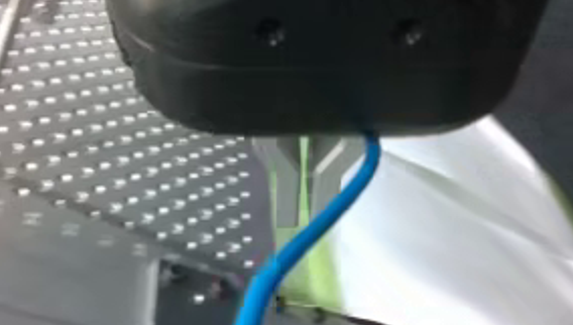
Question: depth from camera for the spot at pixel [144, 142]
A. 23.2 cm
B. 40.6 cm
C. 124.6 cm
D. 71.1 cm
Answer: B.

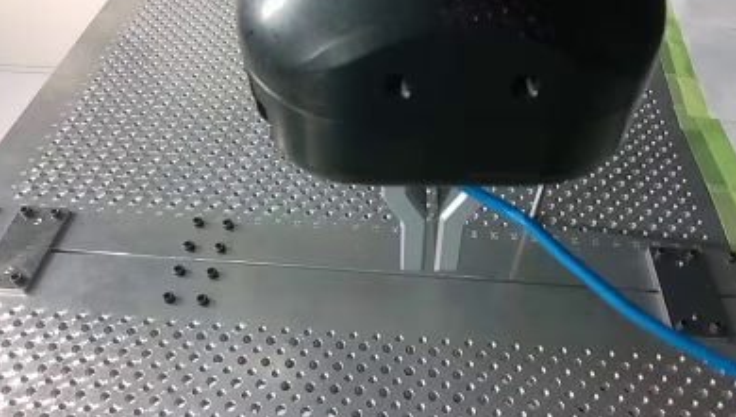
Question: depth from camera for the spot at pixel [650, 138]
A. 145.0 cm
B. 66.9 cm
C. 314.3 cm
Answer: B.

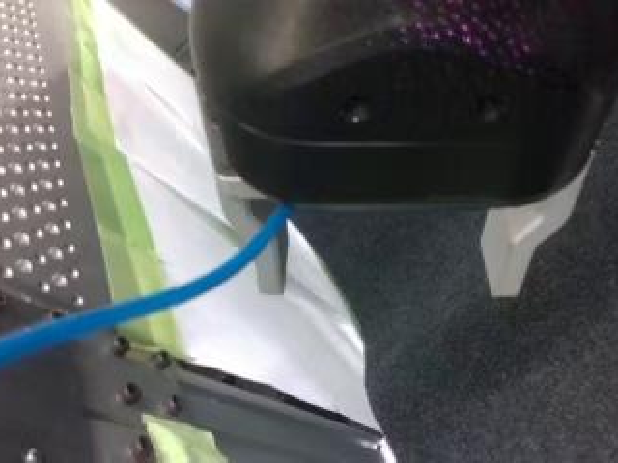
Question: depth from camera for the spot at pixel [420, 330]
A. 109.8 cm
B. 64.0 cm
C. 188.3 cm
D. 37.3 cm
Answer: B.

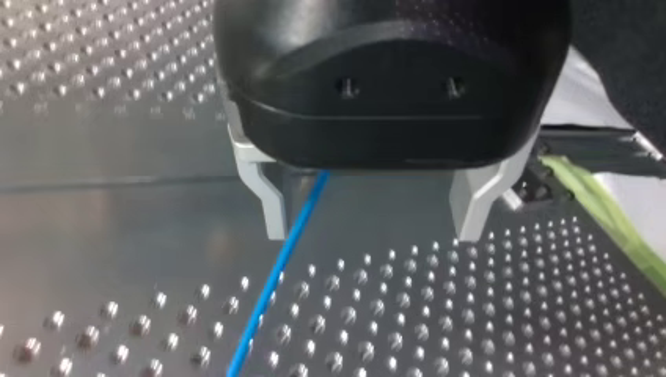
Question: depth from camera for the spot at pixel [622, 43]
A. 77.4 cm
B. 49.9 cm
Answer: A.

